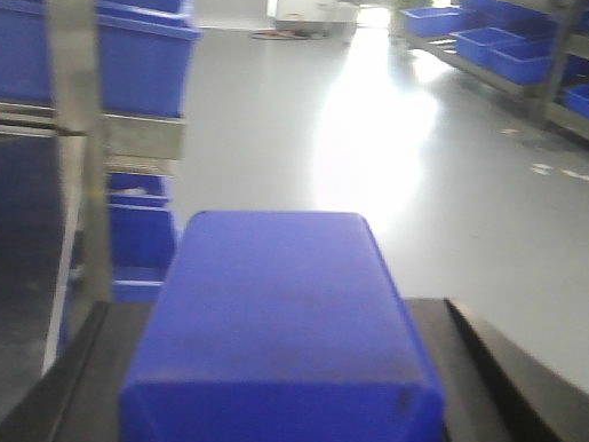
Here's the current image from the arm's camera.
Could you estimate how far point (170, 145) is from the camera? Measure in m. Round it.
Roughly 0.9 m.

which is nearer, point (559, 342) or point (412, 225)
Going with point (559, 342).

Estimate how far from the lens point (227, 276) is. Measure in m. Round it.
I'd estimate 0.1 m.

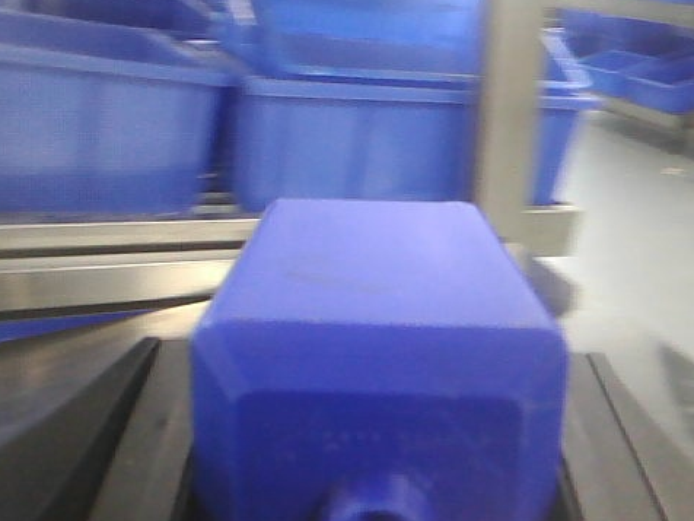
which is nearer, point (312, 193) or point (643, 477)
Going with point (643, 477).

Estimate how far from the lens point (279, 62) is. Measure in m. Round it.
I'd estimate 0.8 m.

